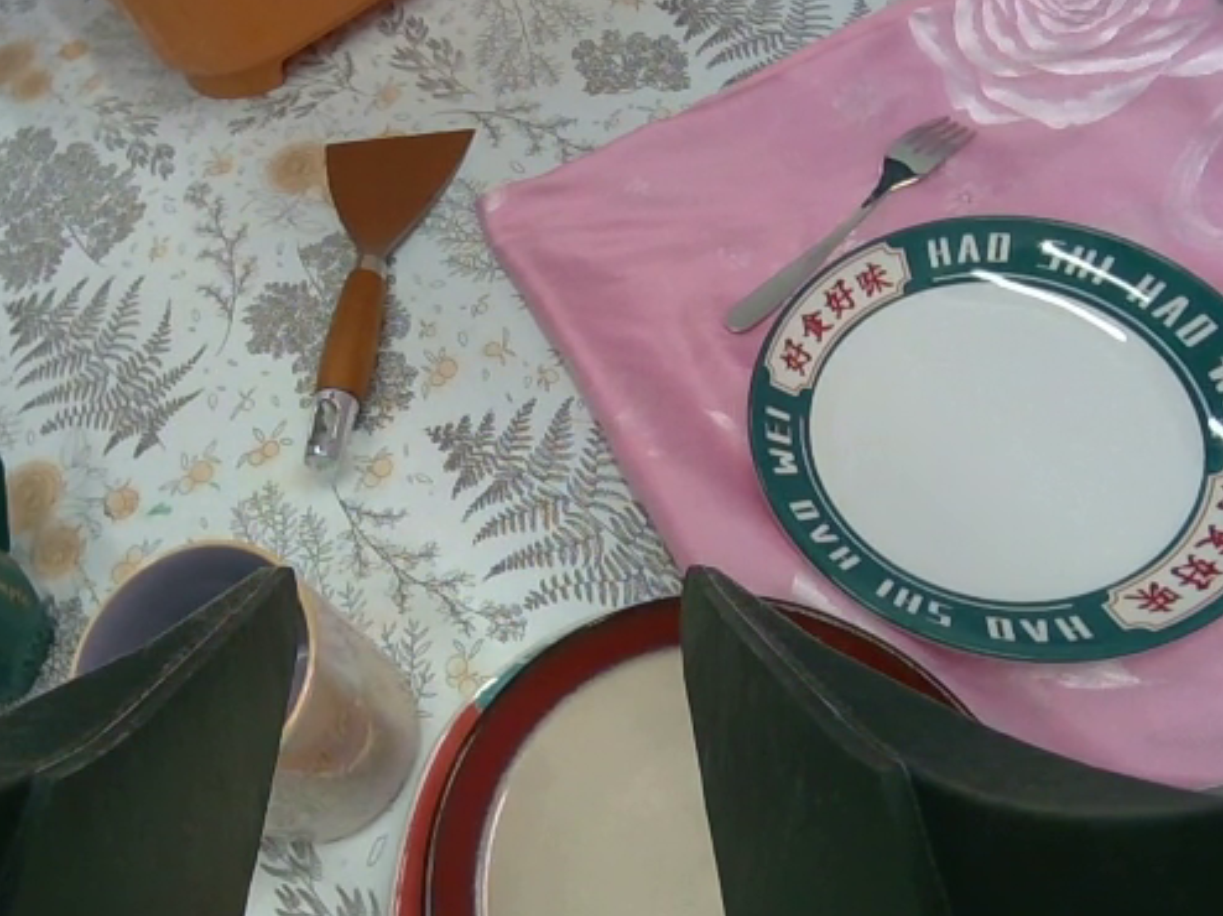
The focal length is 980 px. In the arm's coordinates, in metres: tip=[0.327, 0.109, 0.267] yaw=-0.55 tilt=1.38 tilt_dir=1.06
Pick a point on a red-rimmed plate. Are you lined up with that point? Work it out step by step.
Red-rimmed plate: at (558, 894)
Where the gripper would land if it went straight down: (621, 826)
Offset right in the picture ≈ -0.023 m
Offset up in the picture ≈ -0.022 m
Picture right, in the arm's axes = (cos(yaw), sin(yaw)) = (cos(-0.55), sin(-0.55)) = (0.853, -0.523)
Picture up, in the arm's axes = (-sin(yaw), cos(yaw)) = (0.523, 0.853)
Move = offset right * picture right + offset up * picture up = -0.023 * (0.853, -0.523) + (-0.022) * (0.523, 0.853) = (-0.031, -0.007) m
Goal = tip + move = (0.327, 0.109) + (-0.031, -0.007) = (0.296, 0.102) m
Distance to move = sqrt((-0.031)^2 + (-0.007)^2) = 0.032 m
Lined up (within 0.02 m)? 0.032 >= 0.02, so no
